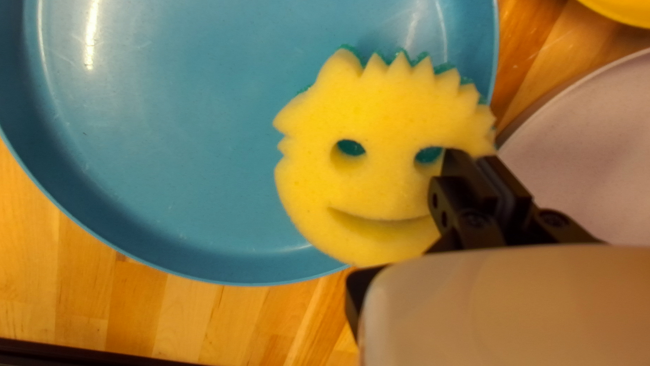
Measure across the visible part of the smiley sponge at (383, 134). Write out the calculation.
Physical size ≈ 9.4 cm
Endpoints: (313, 244), (431, 62)
Size in pixels = √((431 - 313)² + (244 - 62)²) = 217 px
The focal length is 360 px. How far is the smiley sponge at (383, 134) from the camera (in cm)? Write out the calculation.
Depth = focal length × physical size / size in pixels = 360 × 9.4 / 217 = 15.6 cm
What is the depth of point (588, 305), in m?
0.066
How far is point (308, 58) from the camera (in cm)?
19.4
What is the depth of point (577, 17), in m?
0.200
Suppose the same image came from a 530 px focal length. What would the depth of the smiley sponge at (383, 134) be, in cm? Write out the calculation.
Depth = focal length × physical size / size in pixels = 530 × 9.4 / 217 = 23.0 cm
